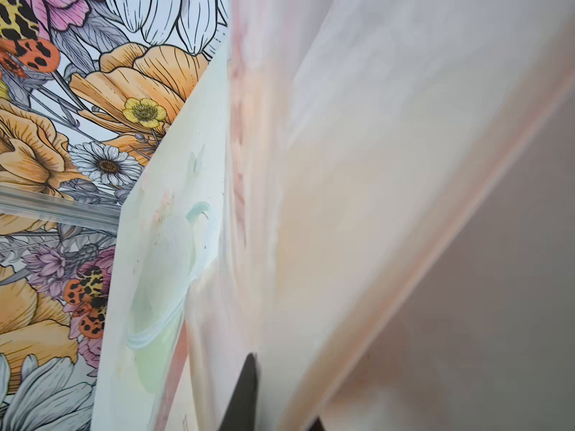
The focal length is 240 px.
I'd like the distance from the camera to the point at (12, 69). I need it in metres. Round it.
0.28 m
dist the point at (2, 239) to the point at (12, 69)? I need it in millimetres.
367 mm
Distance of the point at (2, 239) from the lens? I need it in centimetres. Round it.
45 cm
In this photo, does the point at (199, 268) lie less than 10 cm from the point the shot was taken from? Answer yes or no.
no
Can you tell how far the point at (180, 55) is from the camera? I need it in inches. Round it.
12 in
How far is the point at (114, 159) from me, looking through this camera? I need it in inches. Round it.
18 in
